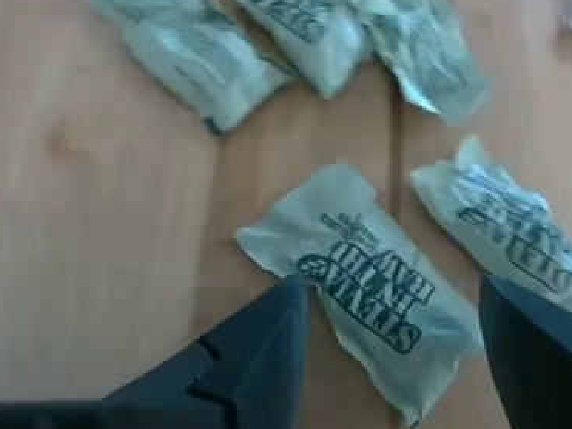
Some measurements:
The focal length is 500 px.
Is point 167,124 out past 6 centimeters from the camera?

yes

Need depth of point 241,247 from the camera.

11.3 centimeters

How far are point 167,124 and point 125,53 from each other?

2.2 centimeters

Estimate how far from the lens point 161,167 is.

12.1 centimeters

Is it more than 30 centimeters from the camera to point 59,261?

no

